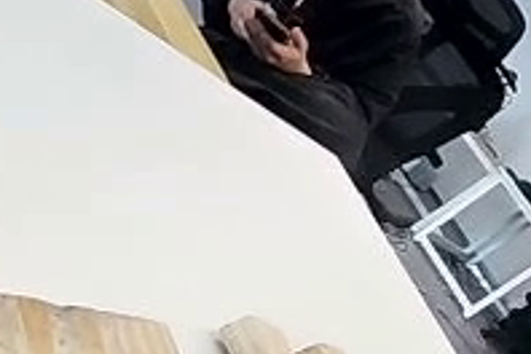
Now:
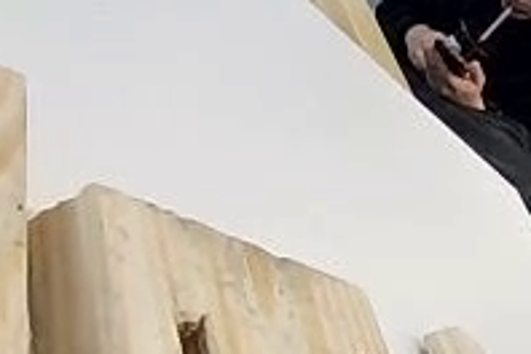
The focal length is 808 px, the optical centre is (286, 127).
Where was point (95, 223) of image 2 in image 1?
out of view
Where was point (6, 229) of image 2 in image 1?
out of view
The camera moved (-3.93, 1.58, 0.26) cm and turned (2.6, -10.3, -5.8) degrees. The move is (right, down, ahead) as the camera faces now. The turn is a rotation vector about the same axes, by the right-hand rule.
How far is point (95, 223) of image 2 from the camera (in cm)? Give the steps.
Match in image 1: out of view, so can't triangulate
Depth ≈ 20.4 cm
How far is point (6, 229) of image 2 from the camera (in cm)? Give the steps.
Match in image 1: out of view, so can't triangulate
Depth ≈ 18.2 cm
